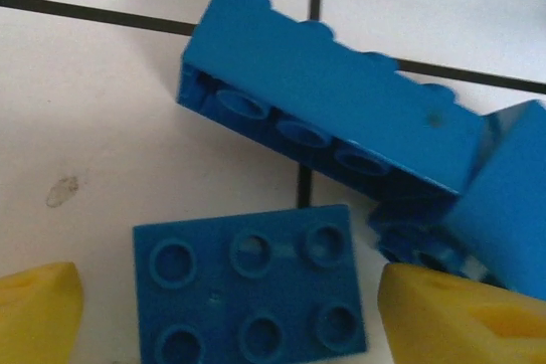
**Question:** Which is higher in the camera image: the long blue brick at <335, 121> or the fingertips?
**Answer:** the long blue brick at <335, 121>

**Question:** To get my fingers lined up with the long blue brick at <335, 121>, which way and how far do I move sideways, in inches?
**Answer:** 0.8 in right

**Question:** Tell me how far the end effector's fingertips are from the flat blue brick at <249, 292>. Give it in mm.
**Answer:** 13 mm

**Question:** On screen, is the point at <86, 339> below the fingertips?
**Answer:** yes

